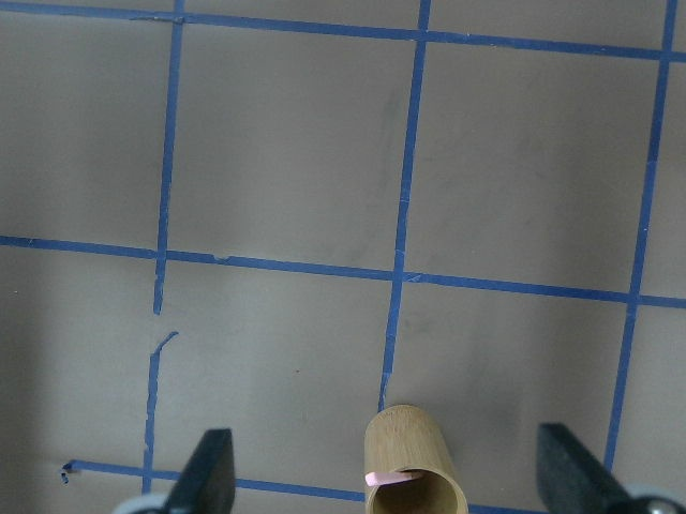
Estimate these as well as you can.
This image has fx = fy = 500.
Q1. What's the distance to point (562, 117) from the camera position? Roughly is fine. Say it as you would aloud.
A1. forty-eight centimetres

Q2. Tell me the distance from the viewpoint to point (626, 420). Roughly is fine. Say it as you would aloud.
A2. fifty-one centimetres

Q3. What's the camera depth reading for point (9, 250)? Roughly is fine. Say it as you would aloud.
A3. fifty-two centimetres

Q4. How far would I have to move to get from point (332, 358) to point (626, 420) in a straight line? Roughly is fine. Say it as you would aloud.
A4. thirty-one centimetres

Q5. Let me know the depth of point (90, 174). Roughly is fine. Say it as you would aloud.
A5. fifty-one centimetres

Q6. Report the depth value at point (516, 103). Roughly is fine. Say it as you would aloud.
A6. forty-eight centimetres

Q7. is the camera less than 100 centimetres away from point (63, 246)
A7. yes

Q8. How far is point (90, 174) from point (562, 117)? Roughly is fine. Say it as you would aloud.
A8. forty-eight centimetres

